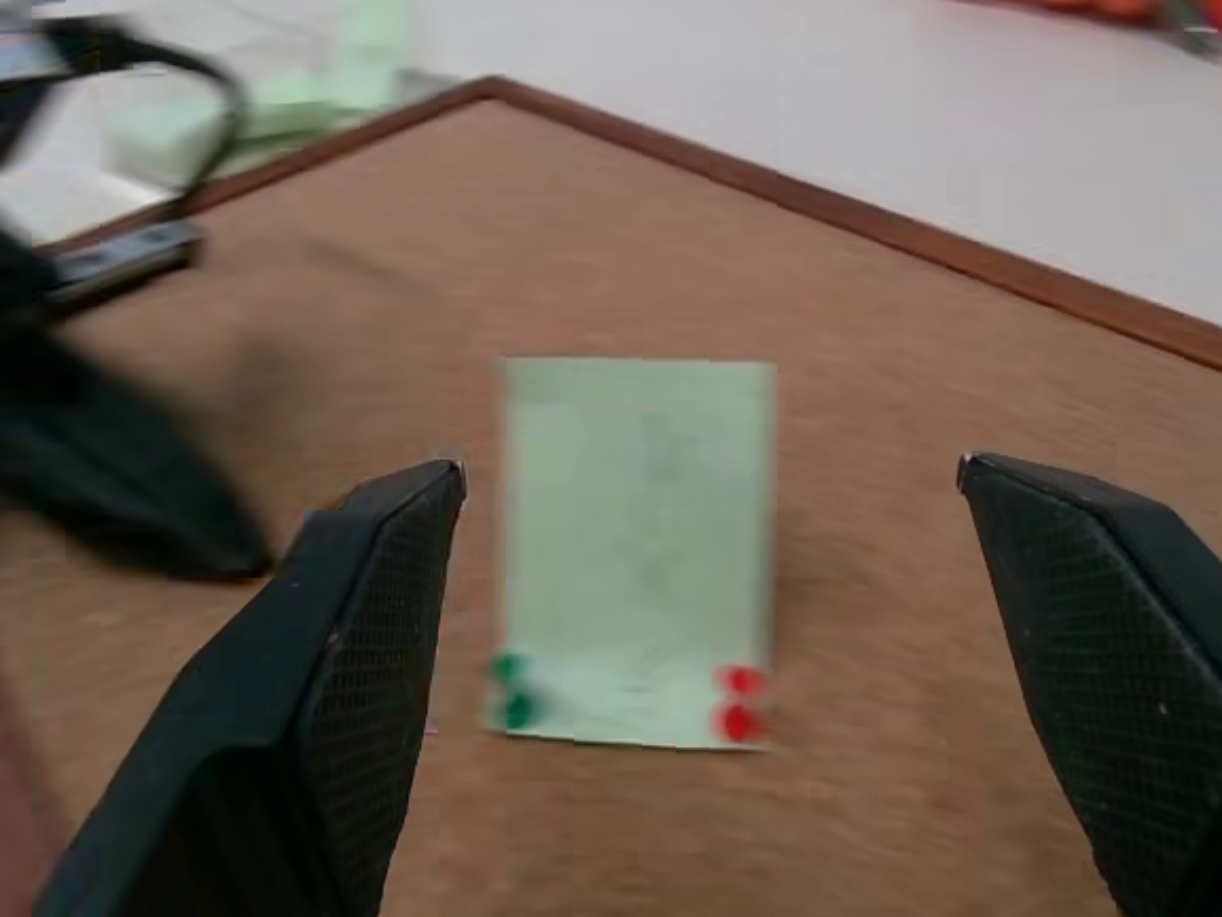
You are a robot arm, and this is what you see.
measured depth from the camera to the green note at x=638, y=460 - 0.157 m
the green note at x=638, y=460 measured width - 0.051 m
